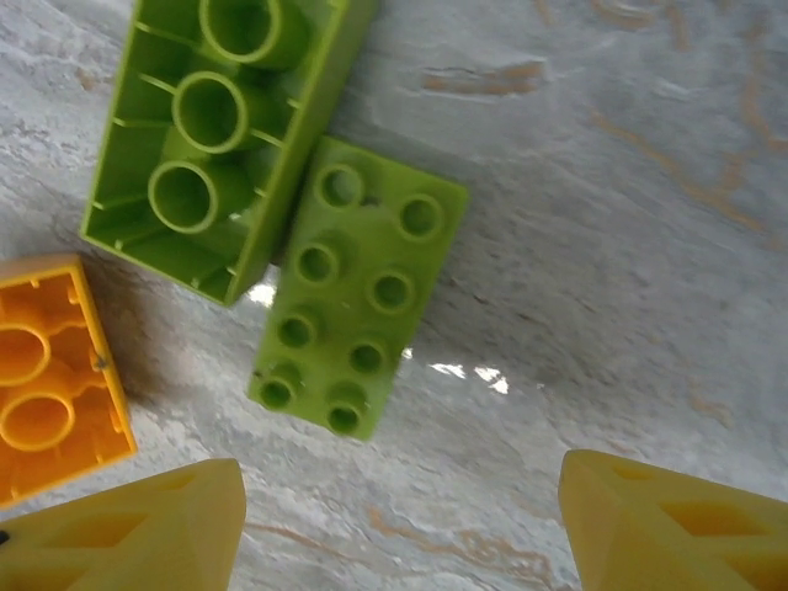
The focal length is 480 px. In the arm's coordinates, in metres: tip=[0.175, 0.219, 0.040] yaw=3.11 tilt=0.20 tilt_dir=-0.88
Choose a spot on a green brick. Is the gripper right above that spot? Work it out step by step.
Green brick: pixel (230, 85)
Spot straight below the gripper: (414, 405)
Offset right in the picture ≈ -0.027 m
Offset up in the picture ≈ 0.072 m
Picture right, in the arm's axes = (cos(yaw), sin(yaw)) = (cos(3.11), sin(3.11)) = (-1.000, 0.032)
Picture up, in the arm's axes = (-sin(yaw), cos(yaw)) = (-0.032, -1.000)
Move = offset right · picture right + offset up · picture up = -0.027 · (-1.000, 0.032) + 0.072 · (-0.032, -1.000) = (0.025, -0.073) m
Target = tip + move = (0.175, 0.219) + (0.025, -0.073) = (0.200, 0.146) m
Distance to move = √(0.025² + (-0.073)²) = 0.077 m
Lined up (within 0.02 m)? 0.077 ≥ 0.02, so no
